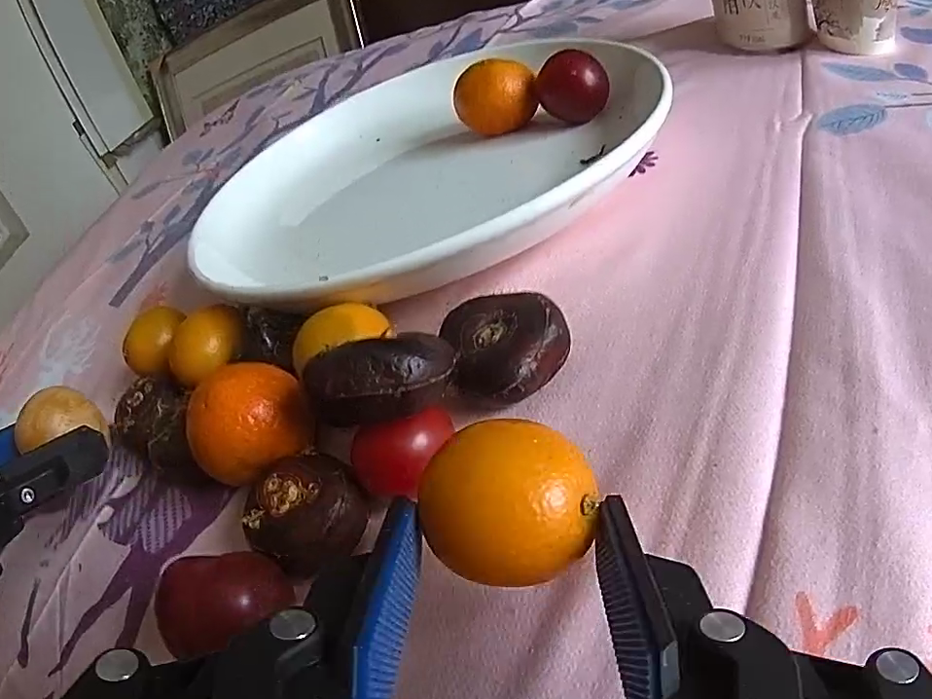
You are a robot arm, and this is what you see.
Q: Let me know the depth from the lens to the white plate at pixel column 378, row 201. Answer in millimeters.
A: The camera is 306 millimeters from the white plate at pixel column 378, row 201.
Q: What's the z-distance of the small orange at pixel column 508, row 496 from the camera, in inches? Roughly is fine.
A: 4 inches.
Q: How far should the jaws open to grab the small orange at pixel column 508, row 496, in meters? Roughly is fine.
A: Something like 0.04 meters.
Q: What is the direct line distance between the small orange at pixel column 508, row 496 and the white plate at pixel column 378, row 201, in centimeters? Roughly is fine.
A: They're about 23 centimeters apart.
